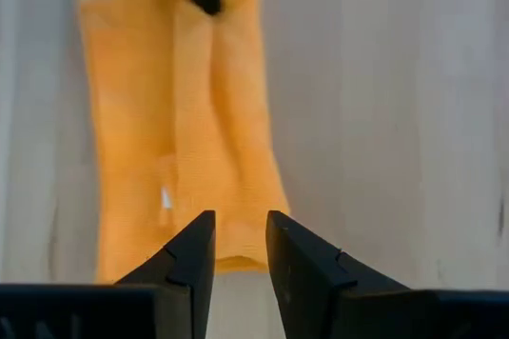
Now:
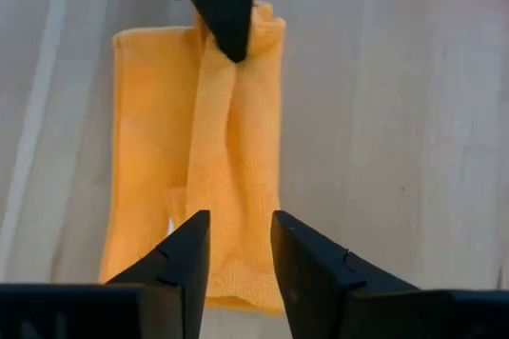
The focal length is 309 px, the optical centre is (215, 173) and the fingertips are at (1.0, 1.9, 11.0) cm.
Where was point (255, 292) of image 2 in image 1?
[258, 249]
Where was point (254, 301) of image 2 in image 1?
[257, 257]
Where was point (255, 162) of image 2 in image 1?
[244, 120]
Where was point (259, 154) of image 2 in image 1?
[247, 112]
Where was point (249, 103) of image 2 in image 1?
[231, 57]
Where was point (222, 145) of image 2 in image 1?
[206, 101]
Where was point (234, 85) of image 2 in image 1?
[212, 39]
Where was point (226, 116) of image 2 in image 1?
[208, 70]
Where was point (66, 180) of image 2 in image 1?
[49, 162]
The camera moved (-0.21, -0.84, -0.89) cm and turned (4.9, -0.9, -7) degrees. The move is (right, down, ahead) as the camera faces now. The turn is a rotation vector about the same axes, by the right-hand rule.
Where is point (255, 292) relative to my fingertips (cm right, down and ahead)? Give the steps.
Same point in image 1: (258, 249)
Lens distortion: small
Without the rotation = (258, 249) rotated by (-4.9, 0.9, 7) degrees = (253, 283)
Disparity in y = 283 - 292 = -9 px, too small to triangulate
Depth by eye ~ 17.7 cm
Right of the camera = (x - centre x) * depth / focal length = (255 - 215) * 17.7 / 309 = 2.3 cm
Down from the camera = (y - centre y) * depth / focal length = (292 - 173) * 17.7 / 309 = 6.8 cm
From the fingertips = (right, down, depth) - fingertips = (2.3, 6.8, 17.7) - (1.0, 1.9, 11.0) = (1.3, 4.9, 6.7) cm
Would the fingertips close on that exact spot? no
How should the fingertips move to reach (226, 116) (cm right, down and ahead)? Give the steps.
Same point in image 1: (208, 70)
Lens distortion: small
Without the rotation = (208, 70) rotated by (-4.9, 0.9, 7) degrees = (224, 99)
Disparity in y = 99 - 116 = -17 px
Pixels from centre = 99 - 173 = -74 px
Depth = (focal length * move down - pixels from centre * move ahead) / disparity = (309 * (-0.84) - (-74) * (-0.89)) / (-17) = (-259.56 - 65.86) / (-17) = -325.42 / (-17) = 19.1 cm
Right of the camera = (x - centre x) * depth / focal length = (226 - 215) * 19.1 / 309 = 0.7 cm
Down from the camera = (y - centre y) * depth / focal length = (116 - 173) * 19.1 / 309 = -3.5 cm
From the fingertips = (right, down, depth) - fingertips = (0.7, -3.5, 19.1) - (1.0, 1.9, 11.0) = (-0.3, -5.4, 8.1) cm
Would the fingertips close on that exact spot? no
